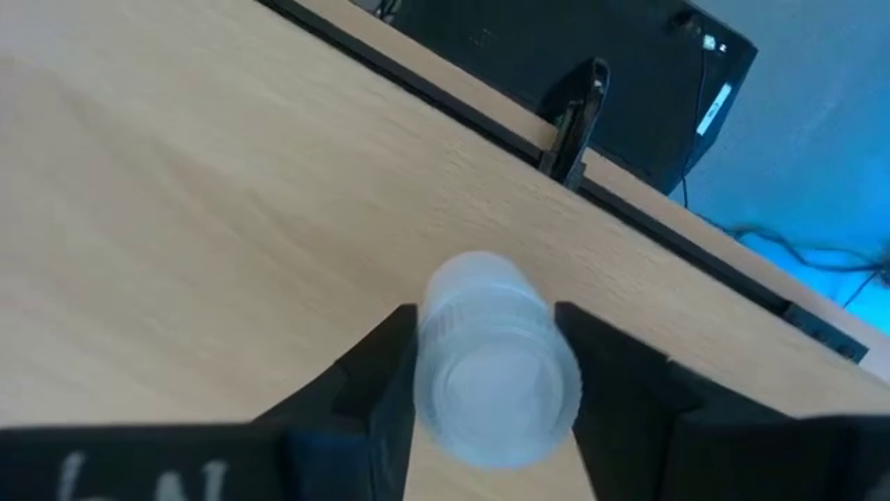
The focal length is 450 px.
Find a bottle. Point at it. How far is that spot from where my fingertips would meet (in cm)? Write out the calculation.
Where the fingertips would meet: at (487, 323), depth: about 10.9 cm
Bottle: at (495, 370), depth: about 8.1 cm
Ahead = object depth - fingertip depth = 8.1 - 10.9 = -2.8 cm
Right of the fingertips: about -0.1 cm
Down from the fingertips: about 0.4 cm
Straight-line distance = sqrt(ahead^2 + right^2 + down^2) = sqrt((-2.8)^2 + (-0.1)^2 + 0.4^2) = 2.8 cm
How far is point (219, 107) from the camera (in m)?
0.12
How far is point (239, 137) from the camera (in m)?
0.13
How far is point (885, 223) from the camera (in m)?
1.08
